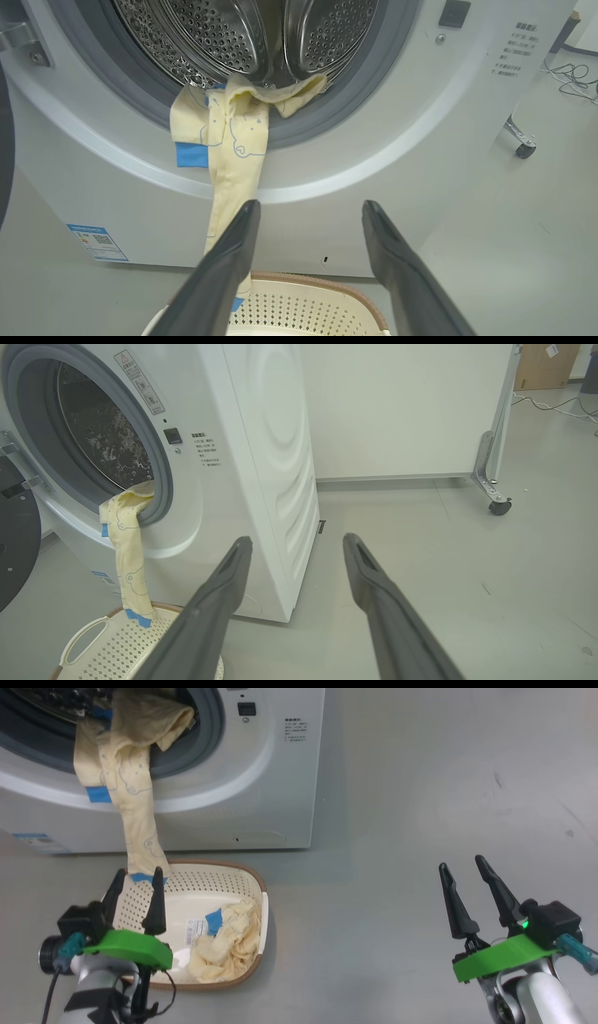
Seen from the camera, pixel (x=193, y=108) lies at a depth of 31.2 centimetres.
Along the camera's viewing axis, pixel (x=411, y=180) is 33.8 centimetres out.
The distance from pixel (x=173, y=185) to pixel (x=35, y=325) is 35.8 centimetres.
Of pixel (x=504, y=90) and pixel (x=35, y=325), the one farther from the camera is pixel (x=35, y=325).
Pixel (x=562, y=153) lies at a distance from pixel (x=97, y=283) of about 150.6 centimetres.
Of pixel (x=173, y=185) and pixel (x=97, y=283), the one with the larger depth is pixel (x=97, y=283).
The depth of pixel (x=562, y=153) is 97.6 centimetres.
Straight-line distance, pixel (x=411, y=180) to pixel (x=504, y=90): 14.0 centimetres.
